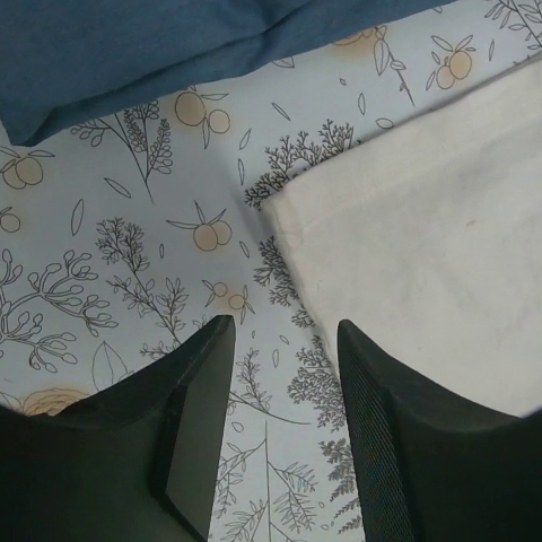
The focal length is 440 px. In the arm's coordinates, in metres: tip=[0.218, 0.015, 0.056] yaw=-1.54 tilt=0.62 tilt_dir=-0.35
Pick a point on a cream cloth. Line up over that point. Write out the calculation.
Cream cloth: pixel (481, 236)
Spot straight below the gripper: (258, 290)
Gap right in the image: about 0.103 m
Gap up in the image: about 0.019 m
Image right, in the arm's axes = (cos(yaw), sin(yaw)) = (cos(-1.54), sin(-1.54)) = (0.031, -1.000)
Image up, in the arm's axes = (-sin(yaw), cos(yaw)) = (1.000, 0.031)
Move = gap right * image right + gap up * image up = 0.103 * (0.031, -1.000) + 0.019 * (1.000, 0.031) = (0.022, -0.102) m
Target = tip + move = (0.218, 0.015) + (0.022, -0.102) = (0.240, -0.087) m
Distance to move = sqrt(0.022^2 + (-0.102)^2) = 0.104 m
Lined up before moving (within 0.02 m)? 0.104 >= 0.02, so no
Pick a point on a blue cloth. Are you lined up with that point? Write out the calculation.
Blue cloth: pixel (58, 64)
Spot straight below the gripper: (258, 290)
Gap right in the image: about -0.061 m
Gap up in the image: about 0.081 m
Image right, in the arm's axes = (cos(yaw), sin(yaw)) = (cos(-1.54), sin(-1.54)) = (0.031, -1.000)
Image up, in the arm's axes = (-sin(yaw), cos(yaw)) = (1.000, 0.031)
Move = gap right * image right + gap up * image up = -0.061 * (0.031, -1.000) + 0.081 * (1.000, 0.031) = (0.079, 0.064) m
Target = tip + move = (0.218, 0.015) + (0.079, 0.064) = (0.297, 0.079) m
Distance to move = sqrt(0.079^2 + 0.064^2) = 0.102 m
Lined up (within 0.02 m)? 0.102 >= 0.02, so no
